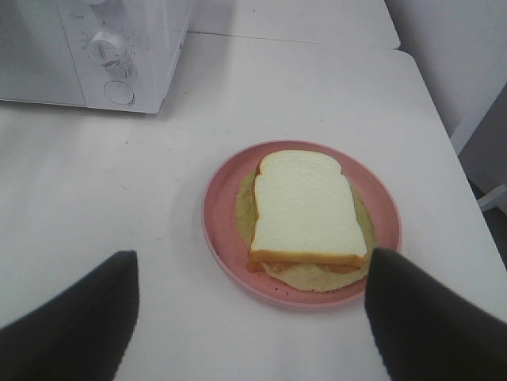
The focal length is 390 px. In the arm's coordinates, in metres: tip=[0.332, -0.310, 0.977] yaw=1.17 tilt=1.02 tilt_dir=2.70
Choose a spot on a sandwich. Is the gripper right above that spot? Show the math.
Sandwich: at (305, 208)
Going straight down, the gripper lands: below the picture
Gap right in the picture ≈ 0.073 m
Gap up in the picture ≈ 0.163 m
Picture right, in the arm's axes = (cos(yaw), sin(yaw)) = (cos(1.17), sin(1.17)) = (0.390, 0.921)
Picture up, in the arm's axes = (-sin(yaw), cos(yaw)) = (-0.921, 0.390)
Move = gap right · picture right + gap up · picture up = 0.073 · (0.390, 0.921) + 0.163 · (-0.921, 0.390) = (-0.122, 0.131) m
New position = tip + move = (0.332, -0.310) + (-0.122, 0.131) = (0.210, -0.179) m
Length of the move = √((-0.122)² + 0.131²) = 0.179 m
Lined up (within 0.02 m)? 0.179 ≥ 0.02, so no
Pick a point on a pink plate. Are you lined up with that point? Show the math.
Pink plate: at (221, 226)
Going straight down, the gripper lands: below the picture
Gap right in the picture ≈ -0.009 m
Gap up in the picture ≈ 0.167 m
Picture right, in the arm's axes = (cos(yaw), sin(yaw)) = (cos(1.17), sin(1.17)) = (0.390, 0.921)
Picture up, in the arm's axes = (-sin(yaw), cos(yaw)) = (-0.921, 0.390)
Move = gap right · picture right + gap up · picture up = -0.009 · (0.390, 0.921) + 0.167 · (-0.921, 0.390) = (-0.157, 0.057) m
New position = tip + move = (0.332, -0.310) + (-0.157, 0.057) = (0.175, -0.253) m
Length of the move = √((-0.157)² + 0.057²) = 0.167 m
Lined up (within 0.02 m)? 0.167 ≥ 0.02, so no
